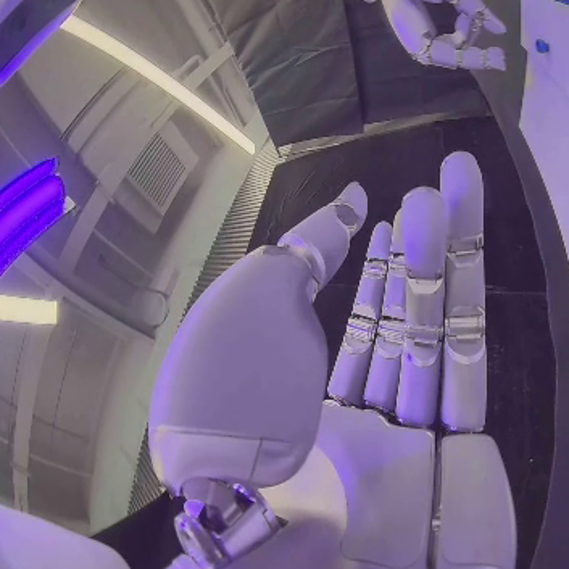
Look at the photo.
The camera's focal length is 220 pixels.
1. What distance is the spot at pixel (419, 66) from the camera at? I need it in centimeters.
It's about 69.9 centimeters away.
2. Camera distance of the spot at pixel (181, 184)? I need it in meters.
Estimated at 2.180 meters.
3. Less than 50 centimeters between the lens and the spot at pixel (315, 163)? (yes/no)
No.
